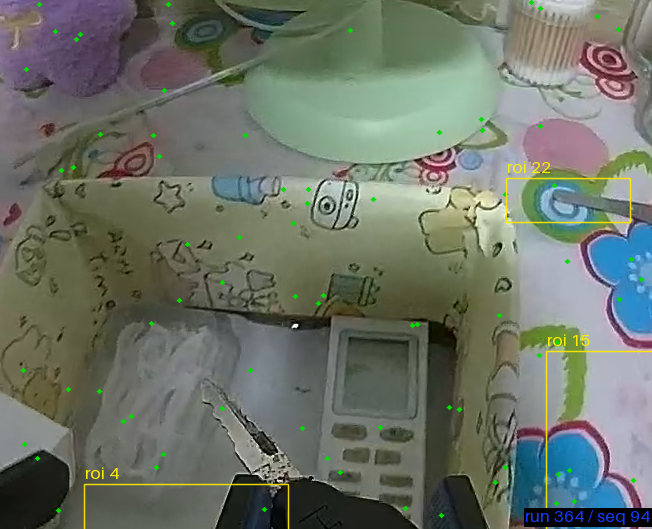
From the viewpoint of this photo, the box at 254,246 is 252 millimeters away.
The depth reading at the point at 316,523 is 112 millimeters.
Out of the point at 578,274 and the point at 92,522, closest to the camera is the point at 92,522.
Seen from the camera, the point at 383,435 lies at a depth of 242 millimeters.
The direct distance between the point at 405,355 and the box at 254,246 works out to 80 millimeters.
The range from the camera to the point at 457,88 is 384 millimeters.
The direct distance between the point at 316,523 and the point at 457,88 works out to 330 millimeters.
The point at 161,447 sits 248 millimeters from the camera.
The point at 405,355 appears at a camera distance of 264 millimeters.
